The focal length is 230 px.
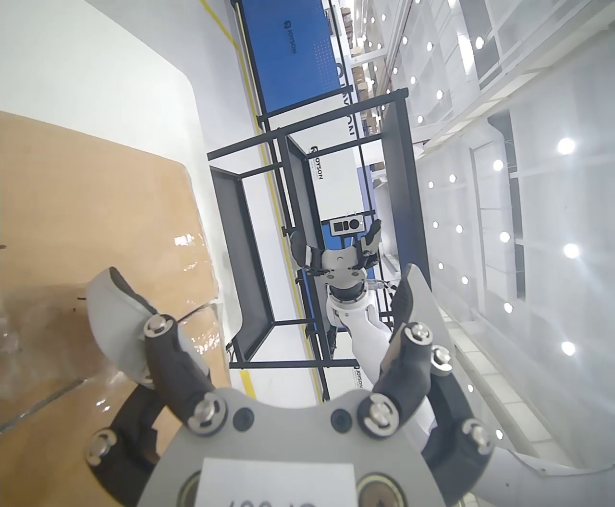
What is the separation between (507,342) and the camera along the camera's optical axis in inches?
168.29

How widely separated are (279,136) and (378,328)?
23.14 inches

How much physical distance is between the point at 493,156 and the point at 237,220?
492.6 centimetres

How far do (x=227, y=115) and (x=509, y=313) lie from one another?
5693mm

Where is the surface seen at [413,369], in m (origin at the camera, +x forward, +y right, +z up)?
(0.066, 0.035, -0.033)

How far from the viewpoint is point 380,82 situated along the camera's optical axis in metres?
3.965

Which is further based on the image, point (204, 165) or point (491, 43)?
point (491, 43)

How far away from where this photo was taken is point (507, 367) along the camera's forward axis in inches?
161.90

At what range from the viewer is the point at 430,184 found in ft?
16.828

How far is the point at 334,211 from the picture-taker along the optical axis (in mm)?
2874

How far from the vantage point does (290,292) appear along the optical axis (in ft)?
10.013

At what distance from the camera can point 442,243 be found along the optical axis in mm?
5210

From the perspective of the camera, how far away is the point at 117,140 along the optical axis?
312mm

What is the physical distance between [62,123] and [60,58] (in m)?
0.083

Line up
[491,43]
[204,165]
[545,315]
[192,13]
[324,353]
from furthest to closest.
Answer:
[545,315] > [491,43] > [192,13] > [324,353] > [204,165]

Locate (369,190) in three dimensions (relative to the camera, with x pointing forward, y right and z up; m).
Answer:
(2.749, 0.905, 0.805)

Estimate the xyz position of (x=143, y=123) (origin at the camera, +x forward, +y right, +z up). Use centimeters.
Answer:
(35.9, -24.3, 21.9)

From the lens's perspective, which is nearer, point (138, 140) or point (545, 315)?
point (138, 140)

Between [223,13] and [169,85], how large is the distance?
3.018 m

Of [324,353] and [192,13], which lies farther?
[192,13]

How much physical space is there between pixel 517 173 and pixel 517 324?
2736 millimetres

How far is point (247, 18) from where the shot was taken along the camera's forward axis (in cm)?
260.7

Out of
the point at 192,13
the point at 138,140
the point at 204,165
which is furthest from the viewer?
the point at 192,13
